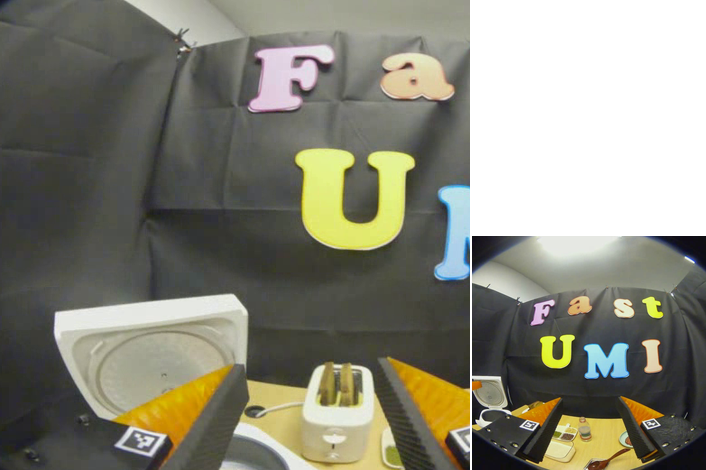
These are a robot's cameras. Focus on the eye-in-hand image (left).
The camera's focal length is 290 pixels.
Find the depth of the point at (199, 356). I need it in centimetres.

I'd say 36 centimetres.

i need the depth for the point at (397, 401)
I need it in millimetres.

85 millimetres.

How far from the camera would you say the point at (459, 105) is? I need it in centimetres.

I'd say 62 centimetres.

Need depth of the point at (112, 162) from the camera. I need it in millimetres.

Looks like 847 millimetres.

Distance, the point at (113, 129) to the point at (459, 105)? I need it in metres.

Somewhere around 1.12 metres.

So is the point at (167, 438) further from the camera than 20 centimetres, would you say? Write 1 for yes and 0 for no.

0

